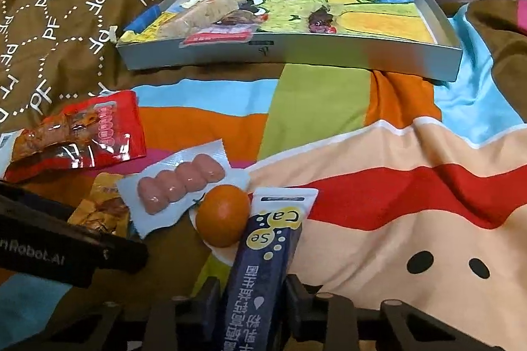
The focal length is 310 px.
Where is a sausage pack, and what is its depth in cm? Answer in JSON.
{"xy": [157, 196], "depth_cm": 21.2}
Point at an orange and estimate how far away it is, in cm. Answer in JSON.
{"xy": [223, 213], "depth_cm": 17.5}
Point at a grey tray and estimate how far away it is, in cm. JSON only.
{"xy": [434, 61], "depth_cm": 21.4}
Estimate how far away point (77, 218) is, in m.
0.193
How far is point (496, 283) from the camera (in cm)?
11.7
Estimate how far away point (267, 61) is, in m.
0.269
